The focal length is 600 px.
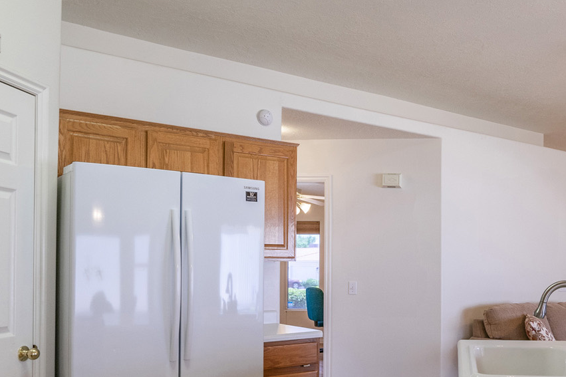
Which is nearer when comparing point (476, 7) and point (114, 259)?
point (114, 259)

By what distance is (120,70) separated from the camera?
12.8ft

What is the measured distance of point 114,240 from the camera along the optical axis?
107 inches

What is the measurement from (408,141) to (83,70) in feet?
8.43

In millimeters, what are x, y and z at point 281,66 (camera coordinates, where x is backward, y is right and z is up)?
(-4370, 32, 815)

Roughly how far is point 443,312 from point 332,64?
2164 mm

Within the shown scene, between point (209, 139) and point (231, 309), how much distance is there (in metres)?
1.17

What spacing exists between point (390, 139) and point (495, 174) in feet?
3.53

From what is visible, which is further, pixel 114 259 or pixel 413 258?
pixel 413 258

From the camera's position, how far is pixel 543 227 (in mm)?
5646

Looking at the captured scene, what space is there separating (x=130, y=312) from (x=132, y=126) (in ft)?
3.81

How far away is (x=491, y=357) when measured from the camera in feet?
8.30

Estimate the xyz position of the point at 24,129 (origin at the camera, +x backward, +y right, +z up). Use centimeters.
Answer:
(-263, -95, 20)

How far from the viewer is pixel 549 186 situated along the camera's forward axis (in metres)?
5.75

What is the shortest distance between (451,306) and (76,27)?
131 inches

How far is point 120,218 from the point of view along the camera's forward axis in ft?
8.97

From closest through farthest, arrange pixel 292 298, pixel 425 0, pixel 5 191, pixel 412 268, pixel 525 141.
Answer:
pixel 5 191 → pixel 425 0 → pixel 412 268 → pixel 525 141 → pixel 292 298

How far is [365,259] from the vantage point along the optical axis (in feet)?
16.9

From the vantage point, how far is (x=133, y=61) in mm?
3953

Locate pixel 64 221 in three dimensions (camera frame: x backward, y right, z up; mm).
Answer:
(-2756, -874, -159)

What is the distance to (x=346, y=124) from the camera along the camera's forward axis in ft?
15.8

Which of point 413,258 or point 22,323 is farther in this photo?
point 413,258

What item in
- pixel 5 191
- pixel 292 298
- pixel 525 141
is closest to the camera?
pixel 5 191
